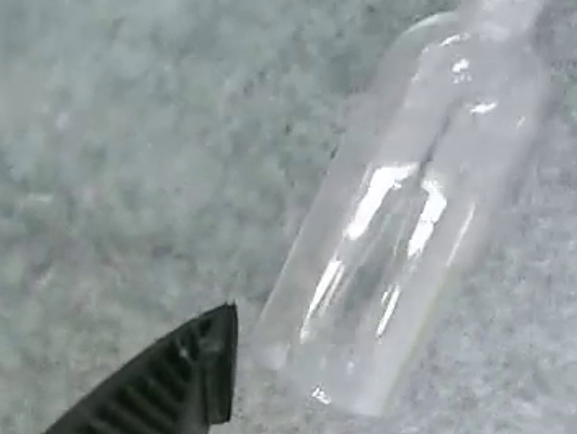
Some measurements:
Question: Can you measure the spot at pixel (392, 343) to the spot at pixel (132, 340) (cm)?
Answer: Straight line: 7.5 centimeters.

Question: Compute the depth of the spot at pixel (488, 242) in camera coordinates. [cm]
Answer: Somewhere near 21.6 centimeters.

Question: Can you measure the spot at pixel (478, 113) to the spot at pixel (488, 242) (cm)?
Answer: ~3.8 centimeters

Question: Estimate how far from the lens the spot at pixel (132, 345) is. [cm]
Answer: Estimated at 20.8 centimeters.

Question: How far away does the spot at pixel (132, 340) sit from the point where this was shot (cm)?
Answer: Roughly 20.8 centimeters from the viewpoint.

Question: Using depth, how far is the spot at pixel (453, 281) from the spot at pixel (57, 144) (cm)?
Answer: Roughly 11.8 centimeters.

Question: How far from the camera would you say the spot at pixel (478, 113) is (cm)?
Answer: About 20.8 centimeters from the camera.

